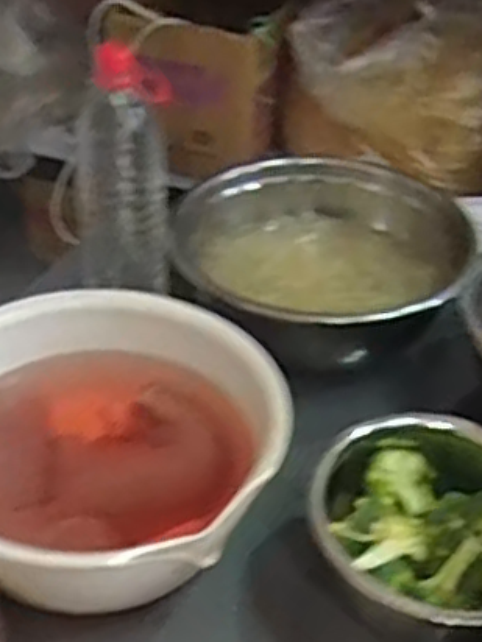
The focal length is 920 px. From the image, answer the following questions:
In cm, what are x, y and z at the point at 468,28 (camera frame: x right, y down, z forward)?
(38.8, -49.8, 158.7)

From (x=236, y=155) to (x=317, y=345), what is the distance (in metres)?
0.809

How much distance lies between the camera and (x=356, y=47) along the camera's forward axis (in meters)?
1.791

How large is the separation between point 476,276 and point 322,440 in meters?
0.234

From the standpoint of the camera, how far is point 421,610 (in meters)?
0.662

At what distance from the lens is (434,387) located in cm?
101.9

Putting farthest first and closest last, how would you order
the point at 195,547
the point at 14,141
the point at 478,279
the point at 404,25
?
1. the point at 14,141
2. the point at 404,25
3. the point at 478,279
4. the point at 195,547

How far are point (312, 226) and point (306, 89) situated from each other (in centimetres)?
60.4

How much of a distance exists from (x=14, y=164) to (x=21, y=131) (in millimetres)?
89

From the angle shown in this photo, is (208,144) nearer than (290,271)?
No

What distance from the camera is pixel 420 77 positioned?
1571 mm

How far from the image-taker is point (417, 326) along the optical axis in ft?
3.293

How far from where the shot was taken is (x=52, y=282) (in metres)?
1.018

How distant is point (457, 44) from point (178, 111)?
500mm

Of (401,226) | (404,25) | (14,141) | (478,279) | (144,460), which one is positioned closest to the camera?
(144,460)

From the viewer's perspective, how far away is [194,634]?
731 millimetres

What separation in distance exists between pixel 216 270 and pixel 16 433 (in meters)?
0.311

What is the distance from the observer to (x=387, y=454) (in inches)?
32.13

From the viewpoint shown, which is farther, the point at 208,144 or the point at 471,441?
the point at 208,144

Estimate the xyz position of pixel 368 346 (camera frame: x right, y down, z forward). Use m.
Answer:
(0.138, 0.028, 0.998)

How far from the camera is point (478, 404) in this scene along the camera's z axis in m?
1.019

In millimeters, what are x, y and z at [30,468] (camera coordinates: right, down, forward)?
(-181, 127, 785)
